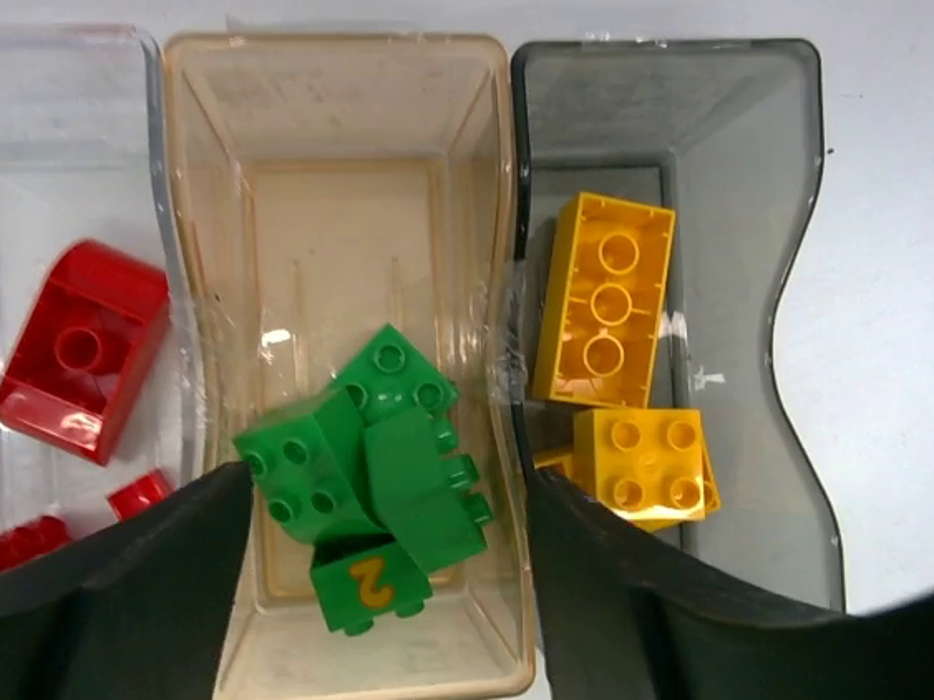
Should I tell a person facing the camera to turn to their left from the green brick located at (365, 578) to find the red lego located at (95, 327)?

No.

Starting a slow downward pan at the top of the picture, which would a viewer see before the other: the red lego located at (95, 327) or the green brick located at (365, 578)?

The red lego.

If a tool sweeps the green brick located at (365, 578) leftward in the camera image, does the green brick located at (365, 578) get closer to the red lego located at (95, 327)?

Yes.

